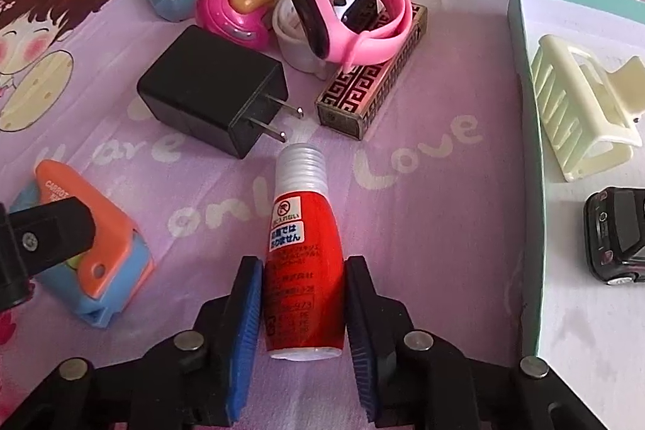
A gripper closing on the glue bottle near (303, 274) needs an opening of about 1 inch.
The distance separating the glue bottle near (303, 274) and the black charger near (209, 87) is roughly 3 inches.
